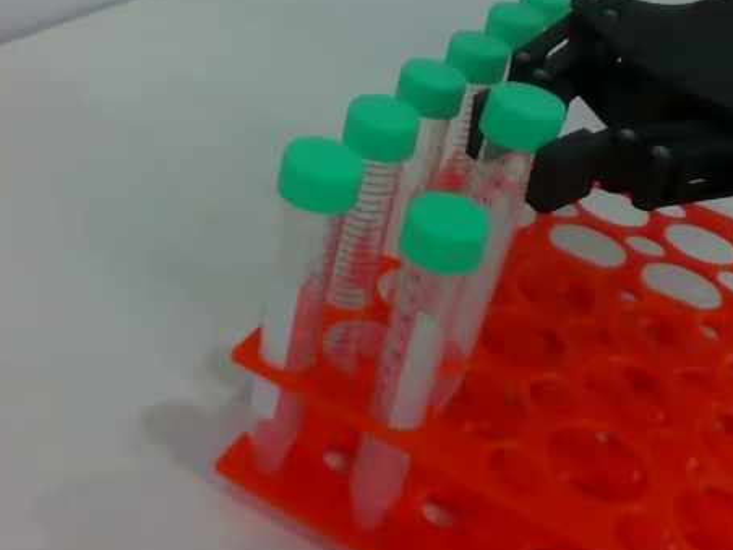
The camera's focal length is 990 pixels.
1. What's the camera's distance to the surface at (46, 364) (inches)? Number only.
13.0
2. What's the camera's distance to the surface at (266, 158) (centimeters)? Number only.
46.9
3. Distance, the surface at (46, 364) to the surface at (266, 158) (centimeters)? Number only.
17.3
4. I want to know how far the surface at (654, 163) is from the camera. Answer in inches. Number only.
10.6
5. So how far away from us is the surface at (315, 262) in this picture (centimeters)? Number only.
25.6
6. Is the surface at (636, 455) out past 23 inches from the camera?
no
